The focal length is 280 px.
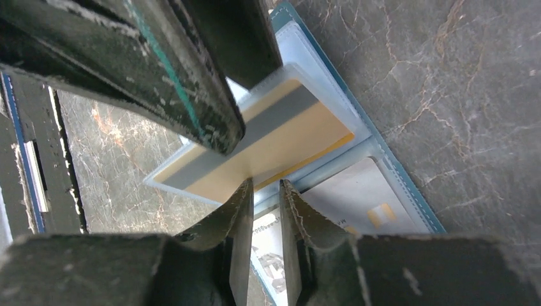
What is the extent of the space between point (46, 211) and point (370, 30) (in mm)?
315

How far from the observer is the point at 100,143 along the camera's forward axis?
0.22 metres

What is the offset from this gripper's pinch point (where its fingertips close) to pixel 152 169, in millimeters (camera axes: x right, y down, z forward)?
(-84, -5, 53)

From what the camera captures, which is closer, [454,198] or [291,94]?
[291,94]

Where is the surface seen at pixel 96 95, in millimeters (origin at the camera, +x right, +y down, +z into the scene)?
(-46, -16, 73)

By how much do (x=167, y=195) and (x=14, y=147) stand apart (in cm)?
19.2

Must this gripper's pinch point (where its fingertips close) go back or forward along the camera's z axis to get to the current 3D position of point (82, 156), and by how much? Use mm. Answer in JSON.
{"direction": "forward", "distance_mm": 84}

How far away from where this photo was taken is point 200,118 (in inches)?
2.81

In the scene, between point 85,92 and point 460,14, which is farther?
point 460,14

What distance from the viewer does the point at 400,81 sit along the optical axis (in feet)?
0.43

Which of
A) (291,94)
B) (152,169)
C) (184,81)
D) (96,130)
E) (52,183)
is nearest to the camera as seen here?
(184,81)

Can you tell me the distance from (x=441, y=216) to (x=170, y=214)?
16.8cm

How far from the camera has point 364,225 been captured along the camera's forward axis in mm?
133

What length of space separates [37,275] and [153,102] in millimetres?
51

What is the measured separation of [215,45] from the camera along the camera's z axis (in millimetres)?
96

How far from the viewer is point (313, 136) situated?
12.3 centimetres

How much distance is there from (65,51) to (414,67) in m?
0.13

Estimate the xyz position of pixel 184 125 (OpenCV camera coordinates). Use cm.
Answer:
(-2.3, -0.8, 7.5)

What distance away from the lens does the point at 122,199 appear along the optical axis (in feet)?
0.72

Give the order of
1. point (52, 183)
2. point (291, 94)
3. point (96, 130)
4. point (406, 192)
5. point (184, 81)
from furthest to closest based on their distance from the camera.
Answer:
1. point (52, 183)
2. point (96, 130)
3. point (406, 192)
4. point (291, 94)
5. point (184, 81)

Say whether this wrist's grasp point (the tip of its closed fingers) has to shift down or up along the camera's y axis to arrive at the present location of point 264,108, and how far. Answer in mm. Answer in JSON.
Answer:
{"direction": "up", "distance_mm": 34}

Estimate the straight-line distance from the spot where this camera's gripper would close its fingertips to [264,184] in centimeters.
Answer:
0.3

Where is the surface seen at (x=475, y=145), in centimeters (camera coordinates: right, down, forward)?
(9.1, -0.4, 12.1)

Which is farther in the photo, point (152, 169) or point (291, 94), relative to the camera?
point (152, 169)

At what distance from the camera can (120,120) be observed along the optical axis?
210 millimetres

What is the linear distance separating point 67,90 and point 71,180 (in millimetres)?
214

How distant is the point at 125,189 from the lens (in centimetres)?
21.5
